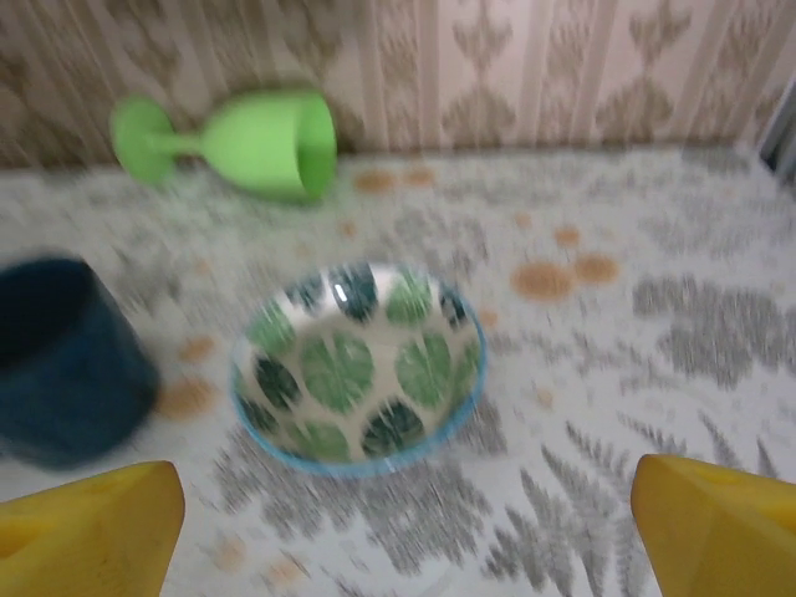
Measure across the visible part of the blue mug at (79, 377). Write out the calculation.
Physical size ~ 10.8 cm
Endpoints: (79, 259), (79, 464)
Size in the image = 464 - 259 = 205 px
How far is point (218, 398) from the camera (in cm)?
28.8
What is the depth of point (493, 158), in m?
0.452
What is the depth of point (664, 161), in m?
0.431
